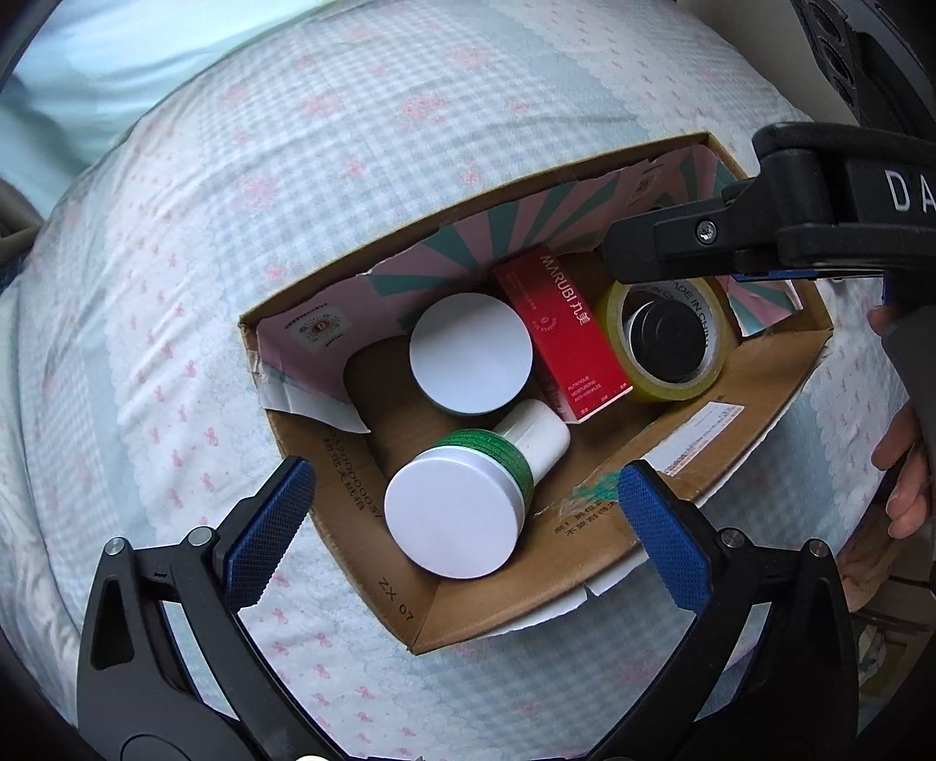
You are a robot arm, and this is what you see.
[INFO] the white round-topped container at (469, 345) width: 6.8 cm
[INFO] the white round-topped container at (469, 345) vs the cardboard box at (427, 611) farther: the white round-topped container
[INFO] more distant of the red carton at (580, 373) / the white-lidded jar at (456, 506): the red carton
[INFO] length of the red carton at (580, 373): 10.2 cm
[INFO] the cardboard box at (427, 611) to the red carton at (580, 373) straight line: 15.3 cm
